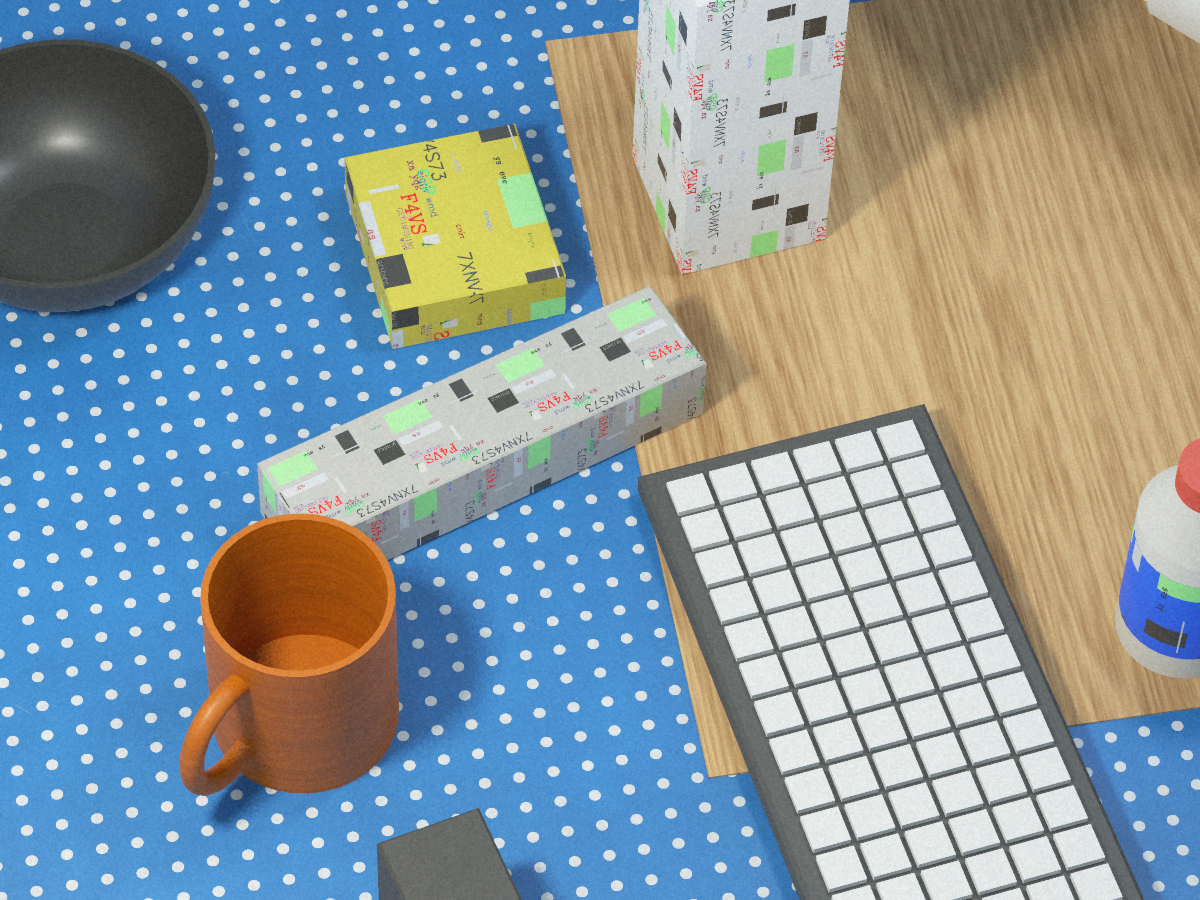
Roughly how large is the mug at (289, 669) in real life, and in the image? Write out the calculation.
Actual size: about 11.7 cm
Endpoints: (289, 514), (289, 792)
Size in pixels = 792 - 514 = 278 px
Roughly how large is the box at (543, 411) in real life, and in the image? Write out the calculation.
Actual size: about 18.1 cm
Endpoints: (315, 514), (692, 344)
Size in pixels = sqrt((692 - 315)^2 + (514 - 344)^2) = 414 px
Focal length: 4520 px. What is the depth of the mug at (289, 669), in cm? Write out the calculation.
Distance = focal length * actual size / size in pixels = 4520 * 11.7 / 278 = 190.2 cm
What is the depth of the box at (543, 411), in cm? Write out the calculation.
Distance = focal length * actual size / size in pixels = 4520 * 18.1 / 414 = 197.6 cm
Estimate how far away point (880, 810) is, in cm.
182.7
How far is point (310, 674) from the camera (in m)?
1.77
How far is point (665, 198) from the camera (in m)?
1.99
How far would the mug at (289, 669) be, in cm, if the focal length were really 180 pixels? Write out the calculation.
Distance = focal length * actual size / size in pixels = 180 * 11.7 / 278 = 7.6 cm
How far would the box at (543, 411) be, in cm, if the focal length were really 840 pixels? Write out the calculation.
Distance = focal length * actual size / size in pixels = 840 * 18.1 / 414 = 36.7 cm
